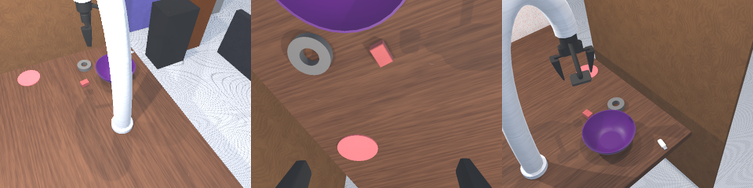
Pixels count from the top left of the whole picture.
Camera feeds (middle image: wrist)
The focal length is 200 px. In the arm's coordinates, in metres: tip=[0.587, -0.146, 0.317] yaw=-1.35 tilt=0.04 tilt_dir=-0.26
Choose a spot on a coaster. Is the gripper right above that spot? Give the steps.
Coaster: at (357, 147)
Spot straight below the gripper: (382, 24)
Error right in the picture ≈ -0.071 m
Error up in the picture ≈ -0.308 m
Picture right, in the arm's axes = (cos(yaw), sin(yaw)) = (cos(-1.35), sin(-1.35)) = (0.219, -0.976)
Picture up, in the arm's axes = (-sin(yaw), cos(yaw)) = (0.976, 0.219)
Move = error right × picture right + error up × picture up = -0.071 × (0.219, -0.976) + (-0.308) × (0.976, 0.219) = (-0.316, 0.002) m
Goal = tip + move = (0.587, -0.146) + (-0.316, 0.002) = (0.271, -0.144) m
Length of the move = √((-0.316)² + 0.002²) = 0.316 m
Lined up (within 0.02 m)? 0.316 ≥ 0.02, so no
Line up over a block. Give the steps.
Block: at (381, 53)
Spot straight below the gripper: (382, 24)
Error right in the picture ≈ -0.003 m
Error up in the picture ≈ -0.041 m
Picture right, in the arm's axes = (cos(yaw), sin(yaw)) = (cos(-1.35), sin(-1.35)) = (0.219, -0.976)
Picture up, in the arm's axes = (-sin(yaw), cos(yaw)) = (0.976, 0.219)
Move = error right × picture right + error up × picture up = -0.003 × (0.219, -0.976) + (-0.041) × (0.976, 0.219) = (-0.041, -0.006) m
Goal = tip + move = (0.587, -0.146) + (-0.041, -0.006) = (0.546, -0.152) m
Length of the move = √((-0.041)² + (-0.006)²) = 0.041 m
Lined up to begin with (within 0.02 m)? 0.041 ≥ 0.02, so no
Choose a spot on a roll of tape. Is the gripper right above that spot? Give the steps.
Roll of tape: at (305, 62)
Spot straight below the gripper: (382, 24)
Error right in the picture ≈ -0.135 m
Error up in the picture ≈ -0.058 m
Picture right, in the arm's axes = (cos(yaw), sin(yaw)) = (cos(-1.35), sin(-1.35)) = (0.219, -0.976)
Picture up, in the arm's axes = (-sin(yaw), cos(yaw)) = (0.976, 0.219)
Move = error right × picture right + error up × picture up = -0.135 × (0.219, -0.976) + (-0.058) × (0.976, 0.219) = (-0.086, 0.119) m
Goal = tip + move = (0.587, -0.146) + (-0.086, 0.119) = (0.501, -0.027) m
Length of the move = √((-0.086)² + 0.119²) = 0.147 m
Lined up (within 0.02 m)? 0.147 ≥ 0.02, so no
